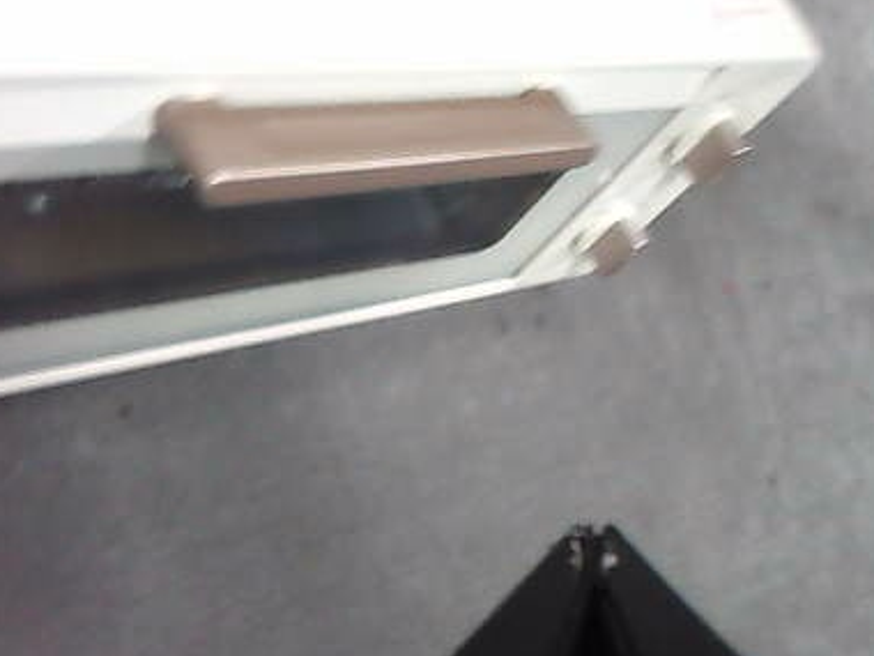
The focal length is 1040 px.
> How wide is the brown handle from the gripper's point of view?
0.025m
